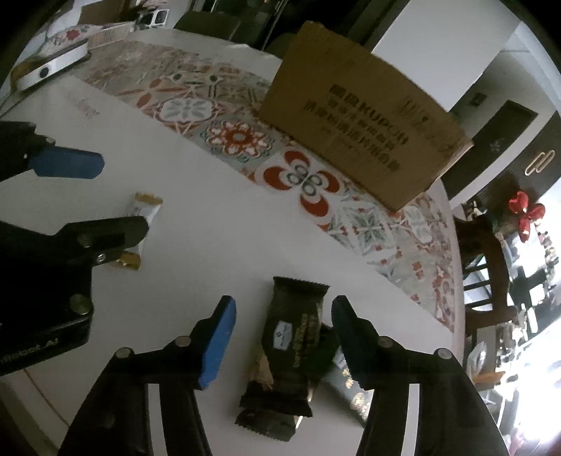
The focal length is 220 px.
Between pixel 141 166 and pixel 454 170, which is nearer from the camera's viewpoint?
pixel 141 166

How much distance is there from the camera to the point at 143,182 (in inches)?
5.99

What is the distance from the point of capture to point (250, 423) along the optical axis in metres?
0.095

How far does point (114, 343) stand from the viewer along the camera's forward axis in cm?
9.2

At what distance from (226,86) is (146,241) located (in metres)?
0.307

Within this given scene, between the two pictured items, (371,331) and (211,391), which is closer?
(371,331)

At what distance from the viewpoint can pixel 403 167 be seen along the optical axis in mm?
218

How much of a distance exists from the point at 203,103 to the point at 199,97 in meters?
0.022

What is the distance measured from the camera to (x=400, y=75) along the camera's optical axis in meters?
0.145

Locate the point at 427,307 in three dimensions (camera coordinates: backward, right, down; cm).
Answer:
(-21.5, 17.7, 8.1)

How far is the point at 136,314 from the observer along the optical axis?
0.355 ft

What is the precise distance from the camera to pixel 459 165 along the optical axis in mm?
2194

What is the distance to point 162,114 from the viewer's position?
201 mm

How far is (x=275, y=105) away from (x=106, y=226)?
0.241 meters

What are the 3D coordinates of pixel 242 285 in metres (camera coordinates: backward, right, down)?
(-0.147, -0.029, 0.031)

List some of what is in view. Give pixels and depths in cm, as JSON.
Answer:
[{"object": "dark snack bar", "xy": [292, 342], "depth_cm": 12.3}]

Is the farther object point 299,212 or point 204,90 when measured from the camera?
point 204,90

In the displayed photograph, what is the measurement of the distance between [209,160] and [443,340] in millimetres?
345
